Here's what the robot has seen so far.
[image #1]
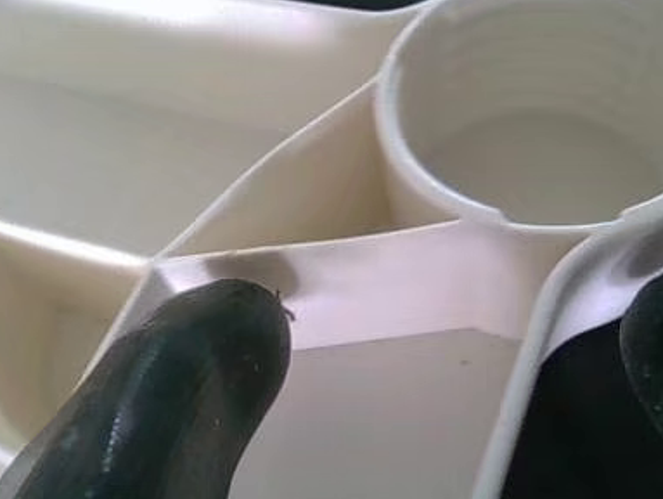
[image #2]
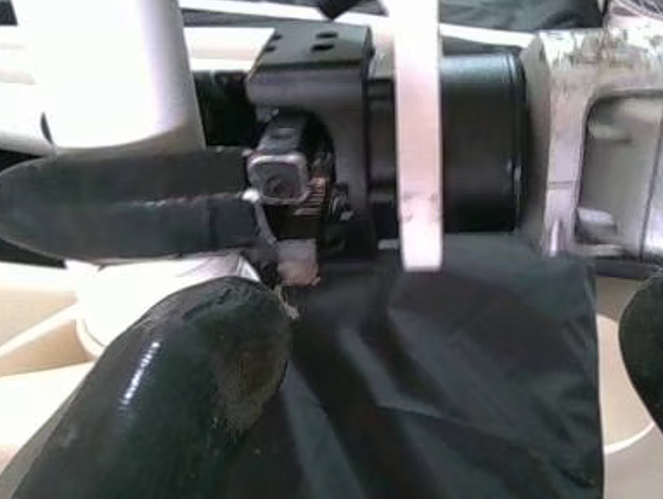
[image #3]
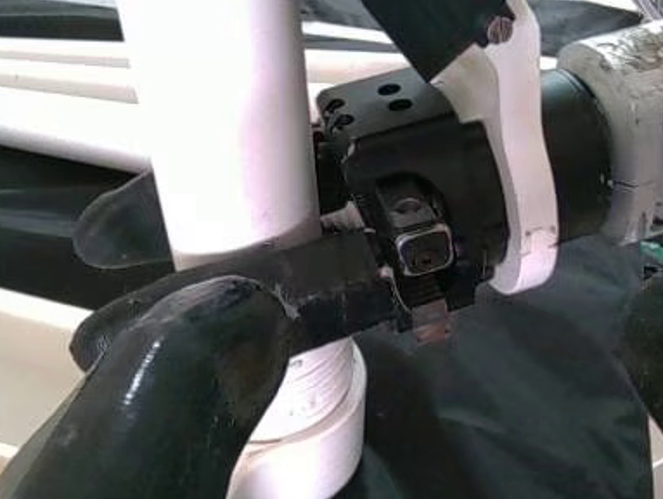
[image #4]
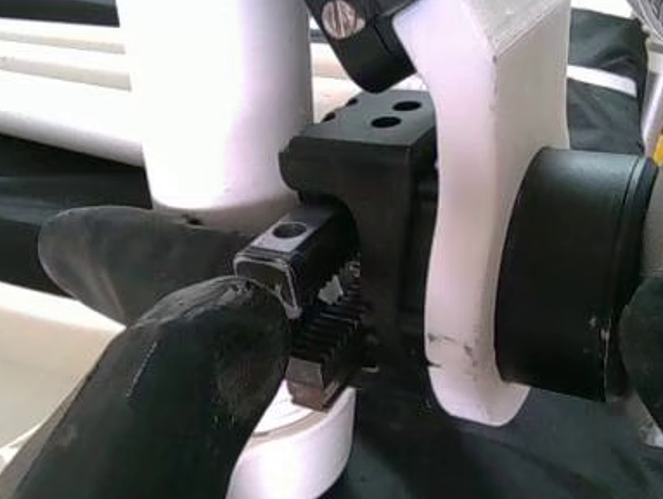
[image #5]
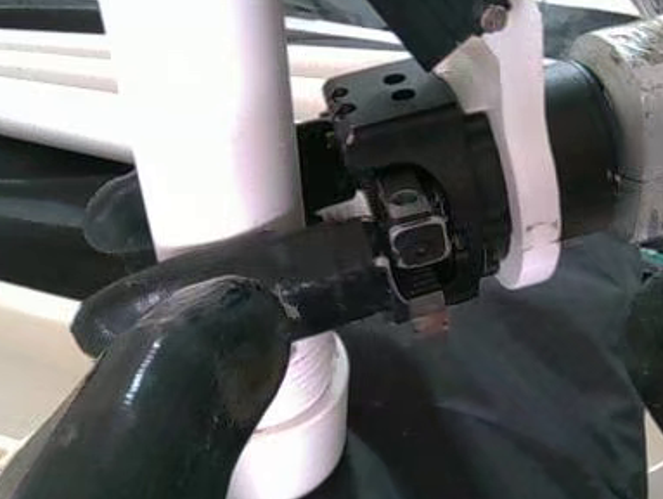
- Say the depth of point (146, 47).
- ~14.4 centimetres.
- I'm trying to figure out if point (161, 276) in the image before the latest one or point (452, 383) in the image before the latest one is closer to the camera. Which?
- Point (452, 383) in the image before the latest one.
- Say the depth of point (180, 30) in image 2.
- ~16.2 centimetres.
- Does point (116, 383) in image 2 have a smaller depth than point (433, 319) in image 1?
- Yes.
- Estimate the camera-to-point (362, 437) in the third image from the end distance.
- ~24.1 centimetres.
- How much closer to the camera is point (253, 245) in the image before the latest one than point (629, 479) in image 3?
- 11.3 centimetres.
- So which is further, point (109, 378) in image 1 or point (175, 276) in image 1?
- Point (175, 276) in image 1.
